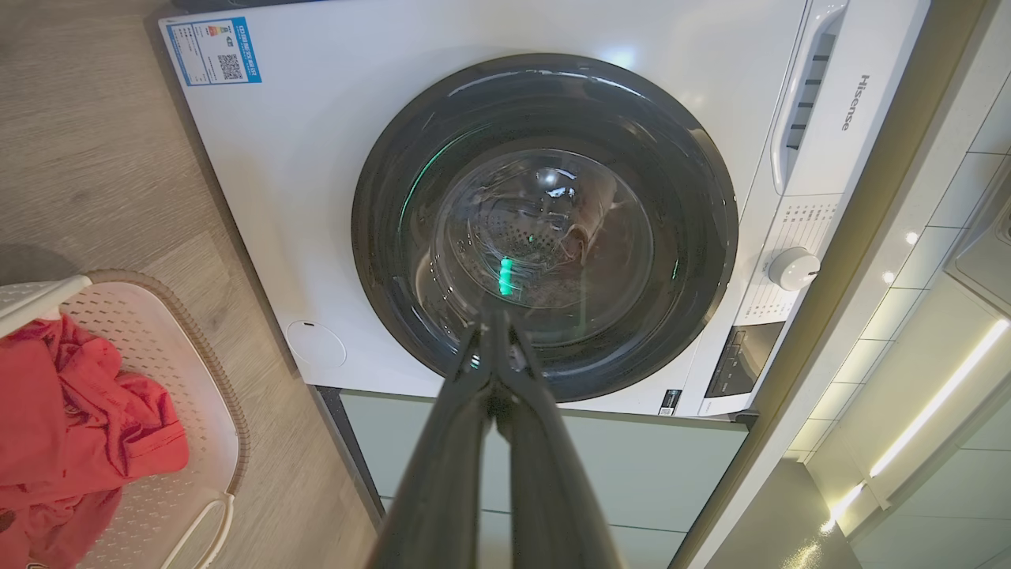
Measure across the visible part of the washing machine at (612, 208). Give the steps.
Physical size ≈ 80.6 cm
Endpoints: (229, 208), (843, 208)
Apparent size = 843 − 229 = 614 px
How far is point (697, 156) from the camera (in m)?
0.394
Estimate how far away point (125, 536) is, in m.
0.366
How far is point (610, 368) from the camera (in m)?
0.582
